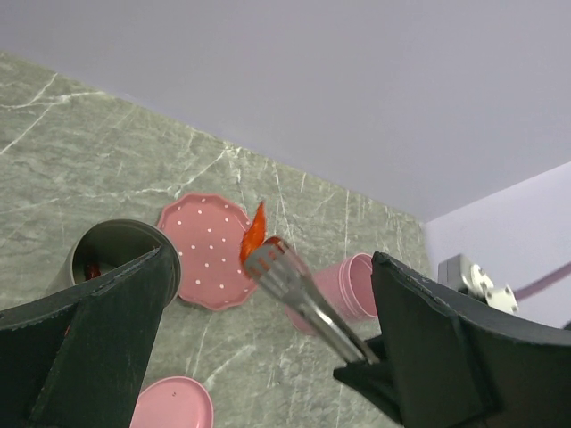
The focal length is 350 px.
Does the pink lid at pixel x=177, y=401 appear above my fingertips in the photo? no
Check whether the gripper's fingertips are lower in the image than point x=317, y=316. no
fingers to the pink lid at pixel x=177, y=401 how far 38.9cm
